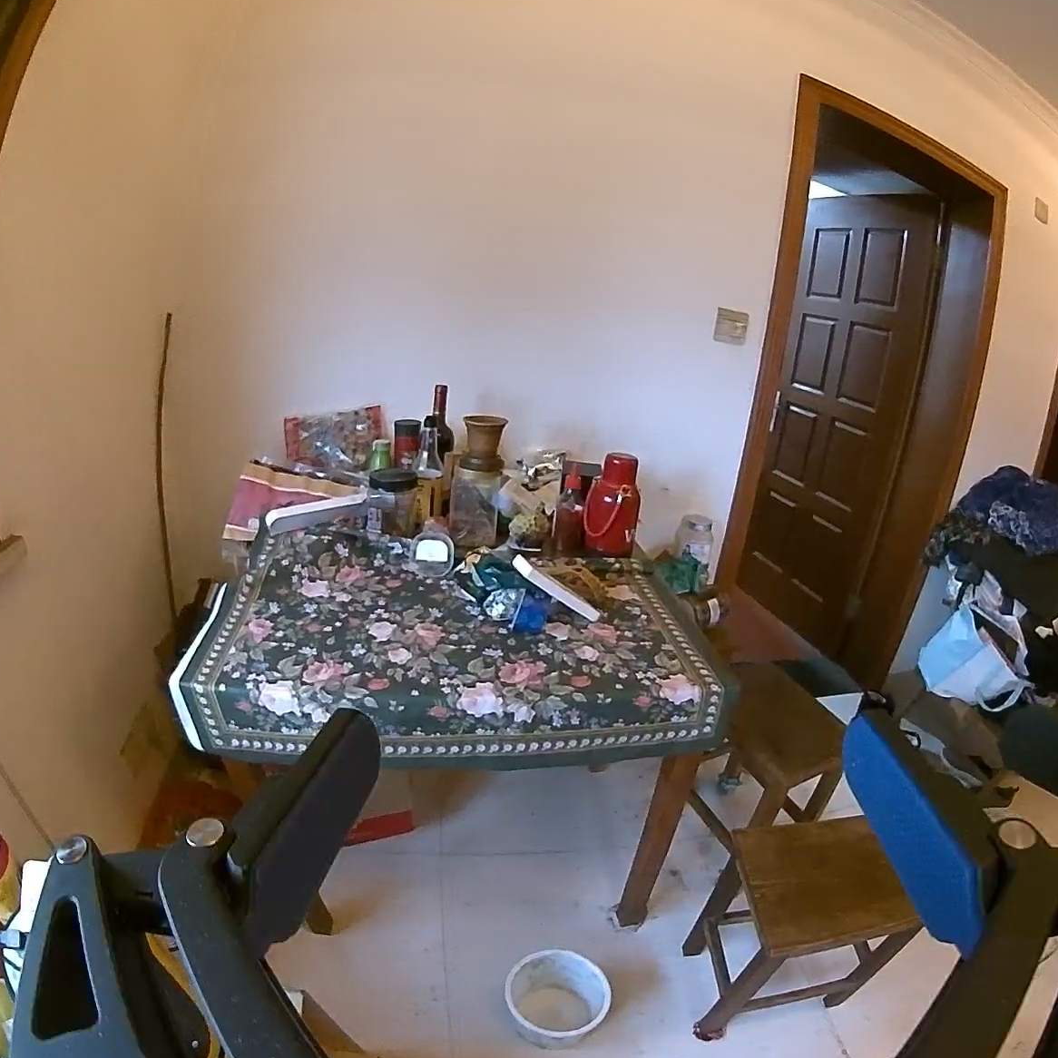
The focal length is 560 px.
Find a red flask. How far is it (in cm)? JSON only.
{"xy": [612, 506], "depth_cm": 102.9}
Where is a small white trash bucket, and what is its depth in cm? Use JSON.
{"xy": [556, 994], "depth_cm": 84.5}
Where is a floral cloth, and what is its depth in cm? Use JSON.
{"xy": [329, 621], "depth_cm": 73.4}
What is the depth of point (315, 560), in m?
0.833
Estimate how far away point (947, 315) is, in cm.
153.8
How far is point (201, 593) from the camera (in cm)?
117.3
